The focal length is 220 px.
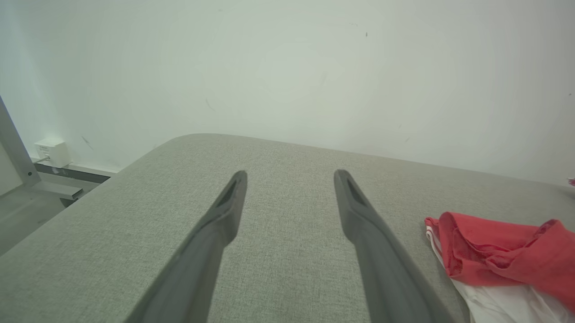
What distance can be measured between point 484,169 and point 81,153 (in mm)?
1352

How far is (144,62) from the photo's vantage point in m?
0.597

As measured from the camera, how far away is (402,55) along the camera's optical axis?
53.3 cm

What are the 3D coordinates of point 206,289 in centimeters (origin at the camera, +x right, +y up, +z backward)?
(-2.5, -3.7, -6.7)

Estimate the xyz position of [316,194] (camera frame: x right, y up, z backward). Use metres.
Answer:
(0.041, -0.034, -0.316)

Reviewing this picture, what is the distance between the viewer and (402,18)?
498 mm

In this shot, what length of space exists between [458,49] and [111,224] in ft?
2.529

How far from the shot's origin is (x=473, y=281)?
0.197 m

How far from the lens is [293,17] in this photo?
0.519 meters

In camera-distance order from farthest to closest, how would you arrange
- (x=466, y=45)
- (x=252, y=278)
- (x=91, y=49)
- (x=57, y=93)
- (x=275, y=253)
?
(x=57, y=93) → (x=91, y=49) → (x=466, y=45) → (x=275, y=253) → (x=252, y=278)

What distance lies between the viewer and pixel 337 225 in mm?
267

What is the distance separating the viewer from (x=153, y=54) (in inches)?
23.06

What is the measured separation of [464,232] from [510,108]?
586mm

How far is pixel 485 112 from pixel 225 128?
28.88 inches

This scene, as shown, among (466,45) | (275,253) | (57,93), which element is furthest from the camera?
(57,93)

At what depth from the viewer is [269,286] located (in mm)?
202

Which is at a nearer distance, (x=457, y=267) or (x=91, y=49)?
(x=457, y=267)

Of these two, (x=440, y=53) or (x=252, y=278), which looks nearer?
(x=252, y=278)

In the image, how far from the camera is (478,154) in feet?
2.047

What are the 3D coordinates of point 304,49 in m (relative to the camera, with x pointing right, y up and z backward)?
(0.041, 0.309, -0.549)

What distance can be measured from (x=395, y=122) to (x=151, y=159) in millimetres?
603

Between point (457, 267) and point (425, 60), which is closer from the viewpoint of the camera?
point (457, 267)

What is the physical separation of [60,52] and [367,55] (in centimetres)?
88.6
